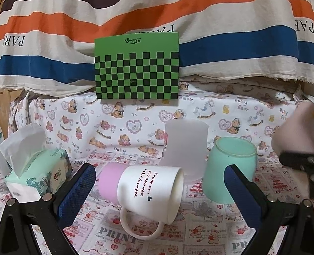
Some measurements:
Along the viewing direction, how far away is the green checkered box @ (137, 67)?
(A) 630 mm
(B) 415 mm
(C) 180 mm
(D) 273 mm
D
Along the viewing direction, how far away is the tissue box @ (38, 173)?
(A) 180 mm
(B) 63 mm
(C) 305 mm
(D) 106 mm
A
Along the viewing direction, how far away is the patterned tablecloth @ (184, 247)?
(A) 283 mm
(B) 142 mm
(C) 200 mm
B
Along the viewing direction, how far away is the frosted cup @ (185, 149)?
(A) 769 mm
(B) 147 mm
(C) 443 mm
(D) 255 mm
D
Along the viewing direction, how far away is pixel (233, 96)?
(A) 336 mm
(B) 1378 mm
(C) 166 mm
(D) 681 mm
A
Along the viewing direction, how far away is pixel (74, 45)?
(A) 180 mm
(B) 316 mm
B
